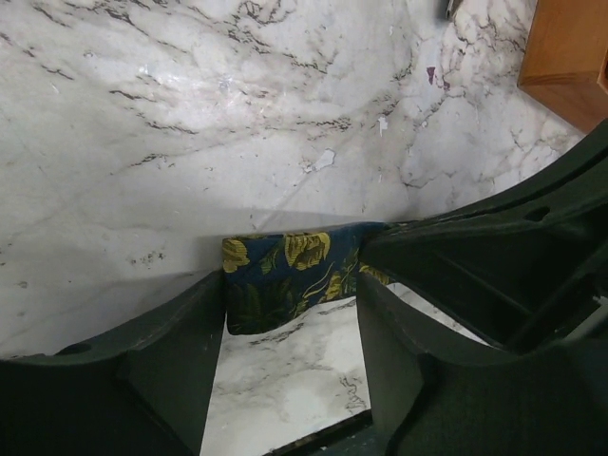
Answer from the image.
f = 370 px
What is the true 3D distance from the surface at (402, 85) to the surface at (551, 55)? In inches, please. Approximately 5.3in.
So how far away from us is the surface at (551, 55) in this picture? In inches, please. Approximately 9.8in.
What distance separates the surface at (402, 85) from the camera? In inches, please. Roughly 7.6in from the viewpoint.
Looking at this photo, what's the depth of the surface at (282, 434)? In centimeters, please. Estimated at 19.7cm.
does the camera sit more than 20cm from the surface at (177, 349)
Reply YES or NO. NO
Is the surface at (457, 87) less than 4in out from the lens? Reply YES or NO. NO
